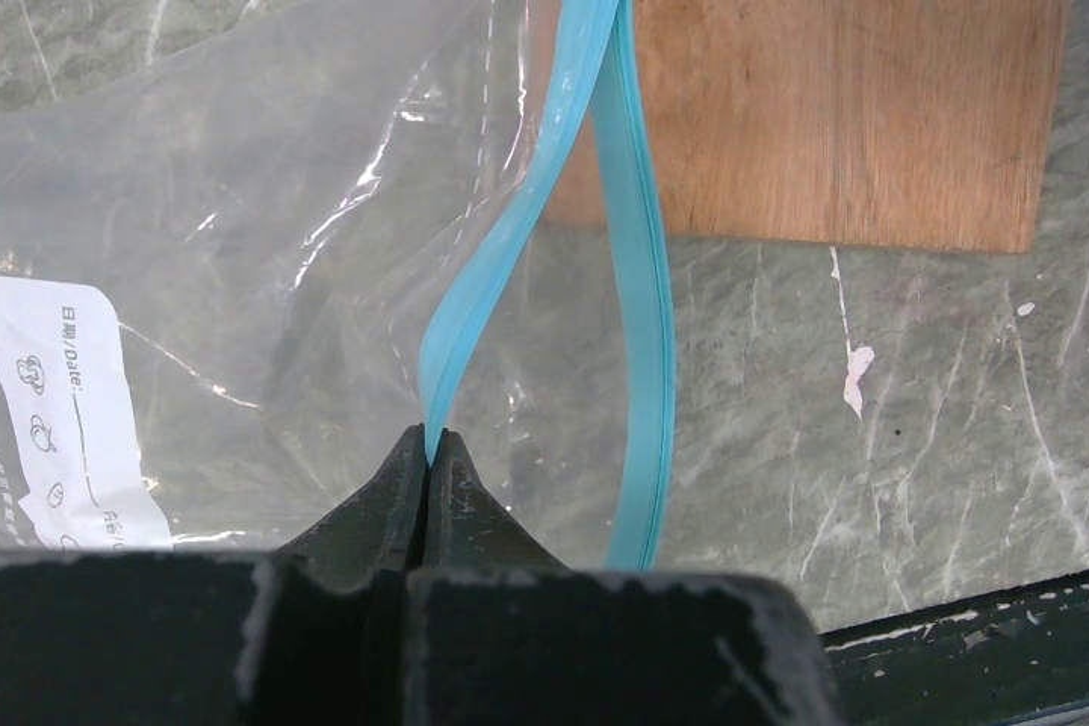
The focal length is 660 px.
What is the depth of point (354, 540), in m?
0.084
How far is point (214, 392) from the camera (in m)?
0.287
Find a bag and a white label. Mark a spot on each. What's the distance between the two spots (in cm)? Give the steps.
Bag: pixel (142, 265), depth ≈ 27.9 cm
White label: pixel (53, 341), depth ≈ 28.2 cm
Gap in the image plane ≈ 5.2 cm
Depth gap = 28.2 − 27.9 = 0.3 cm
Total distance = √(gap in the image plane² + depth gap²) = √(5.2² + 0.3²) = 5.2 cm
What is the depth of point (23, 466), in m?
0.288
